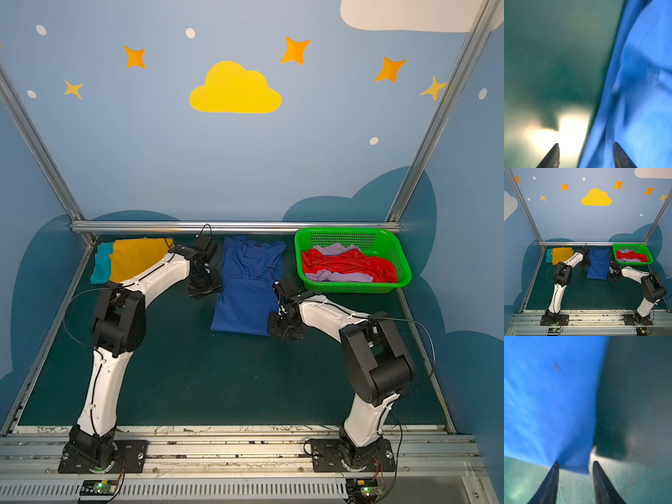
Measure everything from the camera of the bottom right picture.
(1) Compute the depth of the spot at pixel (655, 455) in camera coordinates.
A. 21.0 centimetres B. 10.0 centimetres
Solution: B. 10.0 centimetres
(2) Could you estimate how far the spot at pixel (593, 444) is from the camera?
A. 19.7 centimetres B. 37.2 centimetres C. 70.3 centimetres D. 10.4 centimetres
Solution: D. 10.4 centimetres
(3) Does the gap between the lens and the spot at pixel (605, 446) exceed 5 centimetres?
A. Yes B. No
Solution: A. Yes
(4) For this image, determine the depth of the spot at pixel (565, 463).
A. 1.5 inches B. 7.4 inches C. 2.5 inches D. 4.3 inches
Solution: D. 4.3 inches
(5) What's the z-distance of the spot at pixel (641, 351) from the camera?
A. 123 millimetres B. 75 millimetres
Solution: B. 75 millimetres
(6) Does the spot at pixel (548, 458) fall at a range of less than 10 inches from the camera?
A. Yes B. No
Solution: A. Yes
